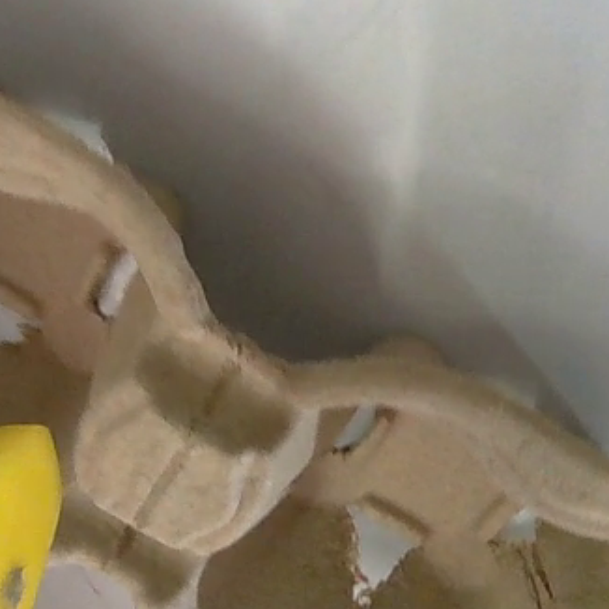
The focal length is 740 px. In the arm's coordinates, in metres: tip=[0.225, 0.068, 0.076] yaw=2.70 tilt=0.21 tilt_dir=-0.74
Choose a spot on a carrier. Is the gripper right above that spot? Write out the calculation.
Carrier: pixel (198, 411)
Spot straight below the gripper: (388, 345)
Error right in the image ≈ -0.031 m
Error up in the image ≈ -0.014 m
Image right, in the arm's axes = (cos(yaw), sin(yaw)) = (cos(2.70), sin(2.70)) = (-0.904, 0.427)
Image up, in the arm's axes = (-sin(yaw), cos(yaw)) = (-0.427, -0.904)
Move = error right * image right + error up * image up = -0.031 * (-0.904, 0.427) + (-0.014) * (-0.427, -0.904) = (0.034, -0.001) m
Goal = tip + move = (0.225, 0.068) + (0.034, -0.001) = (0.259, 0.067) m
Length of the move = sqrt(0.034^2 + (-0.001)^2) = 0.034 m
Lined up (within 0.02 m)? 0.034 >= 0.02, so no
